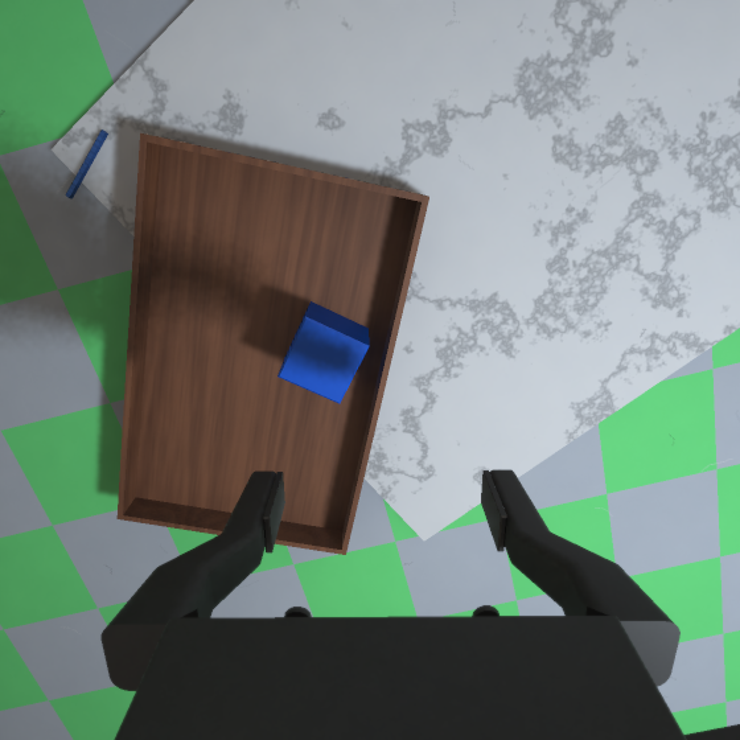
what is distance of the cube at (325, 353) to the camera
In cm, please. 22cm
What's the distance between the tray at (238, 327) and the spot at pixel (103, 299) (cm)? 6cm
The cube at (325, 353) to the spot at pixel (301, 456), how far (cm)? 7cm
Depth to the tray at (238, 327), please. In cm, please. 25cm
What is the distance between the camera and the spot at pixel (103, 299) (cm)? 25cm
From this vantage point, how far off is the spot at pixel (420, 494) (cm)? 28cm
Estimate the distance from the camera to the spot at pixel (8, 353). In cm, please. 26cm
